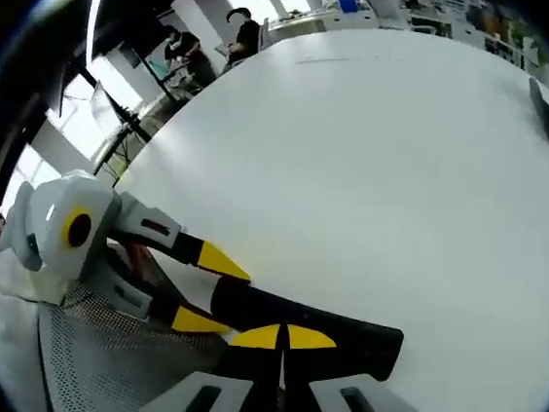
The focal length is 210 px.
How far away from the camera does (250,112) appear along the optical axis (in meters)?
0.373

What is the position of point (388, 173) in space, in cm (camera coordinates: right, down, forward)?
(11.0, -3.3, 17.5)

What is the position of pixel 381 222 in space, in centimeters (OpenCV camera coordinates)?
(8.8, 1.2, 15.3)

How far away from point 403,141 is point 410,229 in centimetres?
11.0

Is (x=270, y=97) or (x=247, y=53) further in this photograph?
(x=247, y=53)

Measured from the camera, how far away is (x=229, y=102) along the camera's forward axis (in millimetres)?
472

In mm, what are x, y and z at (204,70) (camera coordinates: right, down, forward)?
(-766, -1510, 1810)

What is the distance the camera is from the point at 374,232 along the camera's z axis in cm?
15.1

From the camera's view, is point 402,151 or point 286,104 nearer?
point 402,151

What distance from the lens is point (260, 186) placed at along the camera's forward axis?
0.235 m

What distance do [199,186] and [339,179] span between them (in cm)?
20.3

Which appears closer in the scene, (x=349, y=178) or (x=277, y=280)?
(x=277, y=280)

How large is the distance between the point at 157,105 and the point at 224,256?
6.499ft

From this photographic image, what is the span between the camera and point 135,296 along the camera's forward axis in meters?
0.109

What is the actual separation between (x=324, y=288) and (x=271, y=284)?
0.149 ft

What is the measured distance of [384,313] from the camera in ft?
0.370

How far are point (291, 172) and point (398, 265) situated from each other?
0.147 meters

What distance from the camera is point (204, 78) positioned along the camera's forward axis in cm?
184.1

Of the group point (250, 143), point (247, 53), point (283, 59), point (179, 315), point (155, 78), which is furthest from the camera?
point (247, 53)

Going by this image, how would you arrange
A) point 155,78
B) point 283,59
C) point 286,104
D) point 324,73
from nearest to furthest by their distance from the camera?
point 286,104 → point 324,73 → point 283,59 → point 155,78

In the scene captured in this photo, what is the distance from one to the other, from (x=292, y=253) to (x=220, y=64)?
353.6cm

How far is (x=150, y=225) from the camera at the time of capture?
0.423 feet

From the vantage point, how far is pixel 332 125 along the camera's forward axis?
24.9cm
